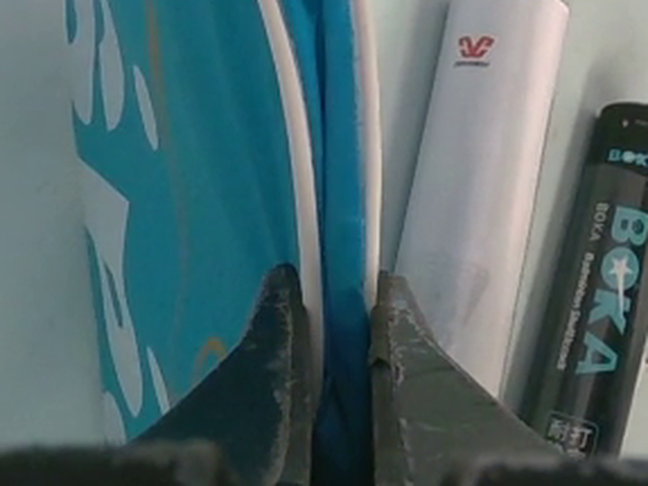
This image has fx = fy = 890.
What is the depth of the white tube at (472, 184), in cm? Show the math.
Real span ~ 6.2 cm
Opposite edges: (416, 174), (534, 195)
Span in pixels = sqrt((534 - 416)**2 + (195 - 174)**2) = 120 px
Distance from the camera = focal length * real span / span in pixels = 890 * 6.2 / 120 = 46.0 cm
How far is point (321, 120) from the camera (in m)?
0.13
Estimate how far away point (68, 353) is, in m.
0.34
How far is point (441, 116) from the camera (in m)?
0.46
